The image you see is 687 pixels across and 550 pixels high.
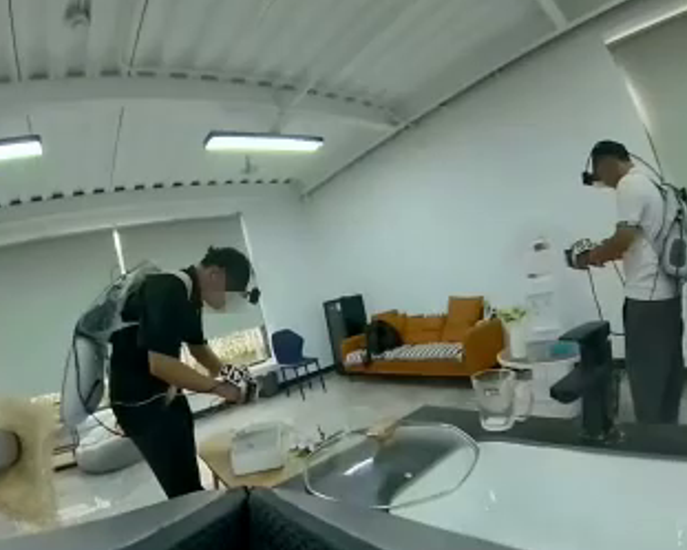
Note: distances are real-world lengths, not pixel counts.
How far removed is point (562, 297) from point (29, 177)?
15.967 feet

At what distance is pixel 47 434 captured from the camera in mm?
137

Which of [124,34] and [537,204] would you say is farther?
[537,204]

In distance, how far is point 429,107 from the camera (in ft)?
11.01

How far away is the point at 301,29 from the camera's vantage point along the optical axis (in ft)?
7.00

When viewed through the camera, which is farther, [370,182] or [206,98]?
[370,182]

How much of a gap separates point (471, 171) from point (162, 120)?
9.420ft

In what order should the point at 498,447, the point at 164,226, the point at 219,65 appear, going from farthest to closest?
the point at 164,226 > the point at 219,65 > the point at 498,447

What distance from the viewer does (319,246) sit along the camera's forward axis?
16.473ft

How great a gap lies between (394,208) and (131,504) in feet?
12.82

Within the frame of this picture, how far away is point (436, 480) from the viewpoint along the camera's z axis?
46.4 cm

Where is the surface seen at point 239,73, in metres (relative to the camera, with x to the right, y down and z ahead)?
(-0.717, -1.583, 2.362)

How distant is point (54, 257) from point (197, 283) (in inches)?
121.08

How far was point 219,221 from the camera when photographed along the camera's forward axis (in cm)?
431.4

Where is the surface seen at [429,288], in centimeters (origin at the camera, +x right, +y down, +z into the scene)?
(95.9, 13.5, 381.0)

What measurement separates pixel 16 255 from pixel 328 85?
3747 millimetres

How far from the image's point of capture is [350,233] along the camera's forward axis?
4576 mm

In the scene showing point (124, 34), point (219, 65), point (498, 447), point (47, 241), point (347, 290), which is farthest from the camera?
point (347, 290)

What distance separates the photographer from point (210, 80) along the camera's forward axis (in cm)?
228.7

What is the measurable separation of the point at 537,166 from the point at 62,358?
5.08 meters

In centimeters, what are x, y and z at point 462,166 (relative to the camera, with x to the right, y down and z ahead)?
(119.7, -107.3, 337.6)

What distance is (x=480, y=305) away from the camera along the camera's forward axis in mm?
3325

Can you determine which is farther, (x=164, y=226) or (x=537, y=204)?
(x=164, y=226)
